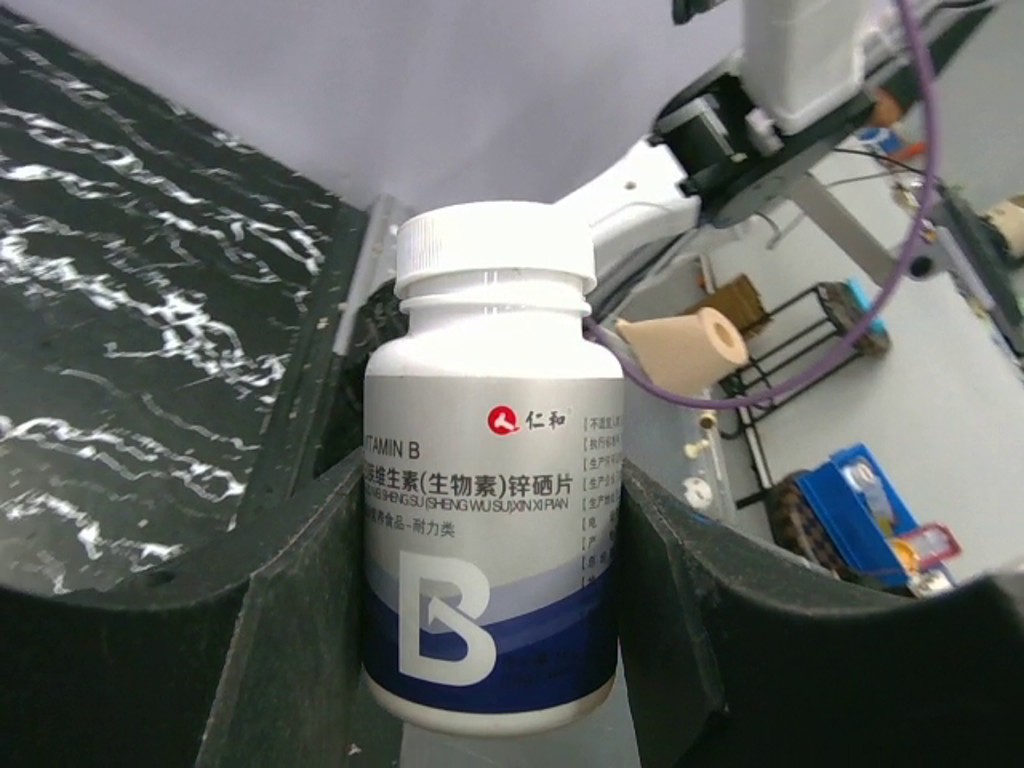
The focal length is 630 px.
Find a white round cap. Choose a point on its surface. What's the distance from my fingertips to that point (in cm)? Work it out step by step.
Where the fingertips would meet: pixel (492, 465), depth ≈ 14.9 cm
White round cap: pixel (474, 236), depth ≈ 10.8 cm
Ahead = object depth - fingertip depth = 10.8 - 14.9 = -4.1 cm
Right of the fingertips ≈ -0.3 cm
Down from the fingertips ≈ -4.5 cm
Straight-line distance = √(ahead² + right² + down²) = √((-4.1)² + (-0.3)² + (-4.5)²) = 6.1 cm
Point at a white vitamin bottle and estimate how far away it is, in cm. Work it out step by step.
Position in the image: (492, 444)
Opposite edges: (485, 735), (499, 203)
Size in pixels = √((499 - 485)² + (735 - 203)²) = 532 px
Real size ≈ 9.0 cm
Depth = focal length × real size / size in pixels = 630 × 9.0 / 532 = 10.7 cm
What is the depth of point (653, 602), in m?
0.100
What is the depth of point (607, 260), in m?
0.465
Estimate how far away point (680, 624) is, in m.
0.086
